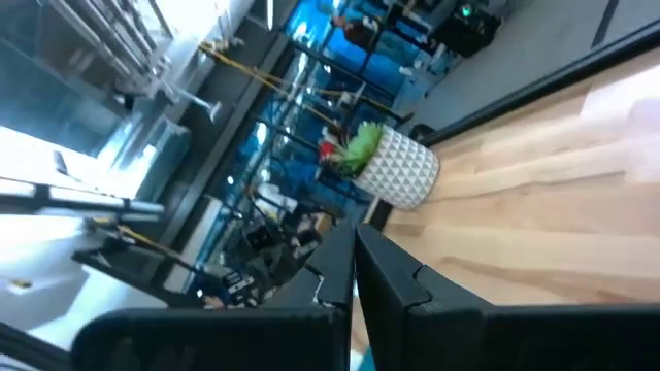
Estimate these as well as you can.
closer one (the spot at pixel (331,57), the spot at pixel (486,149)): the spot at pixel (486,149)
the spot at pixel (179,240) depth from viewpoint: 15.2 feet
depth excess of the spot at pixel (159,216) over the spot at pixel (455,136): 12.2 feet
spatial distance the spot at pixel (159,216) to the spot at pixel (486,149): 15.1 feet
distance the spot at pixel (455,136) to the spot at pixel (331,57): 15.1 feet
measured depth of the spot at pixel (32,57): 7.0 feet
